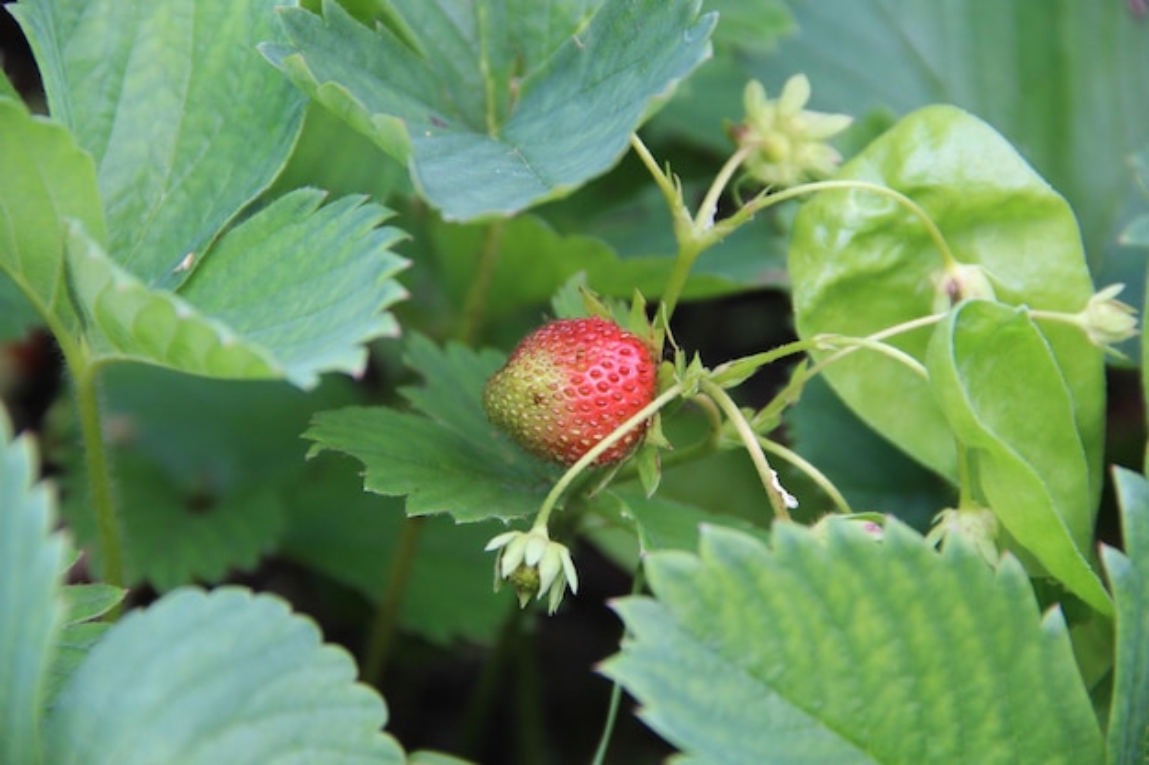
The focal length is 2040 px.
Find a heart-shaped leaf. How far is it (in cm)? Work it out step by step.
Position in the image: (907, 268)
Opposite edges: (889, 133), (1094, 503)
Apparent span = √((1094 − 889)² + (503 − 133)²) = 423 px
Actual span ≈ 6.5 cm
Depth = focal length × actual span / apparent span = 2040 × 6.5 / 423 = 31.3 cm
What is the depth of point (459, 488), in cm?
29.9
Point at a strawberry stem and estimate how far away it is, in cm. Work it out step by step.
Position in the image: (751, 450)
Opposite edges: (705, 378), (792, 520)
Apparent span = √((792 − 705)² + (520 − 378)²) = 167 px
Actual span ≈ 2.3 cm
Depth = focal length × actual span / apparent span = 2040 × 2.3 / 167 = 28.1 cm
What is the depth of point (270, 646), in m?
0.256
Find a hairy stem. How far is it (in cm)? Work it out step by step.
Position in the image: (96, 463)
Opposite edges: (78, 349), (114, 613)
Apparent span = √((114 − 78)² + (613 − 349)²) = 266 px
Actual span ≈ 4.1 cm
Depth = focal length × actual span / apparent span = 2040 × 4.1 / 266 = 31.4 cm
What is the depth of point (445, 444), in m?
0.311
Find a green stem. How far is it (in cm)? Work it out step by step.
Position in the image: (836, 186)
Opposite edges: (714, 226), (937, 224)
Apparent span = √((937 − 714)² + (226 − 224)²) = 223 px
Actual span ≈ 3.2 cm
Depth = focal length × actual span / apparent span = 2040 × 3.2 / 223 = 29.3 cm
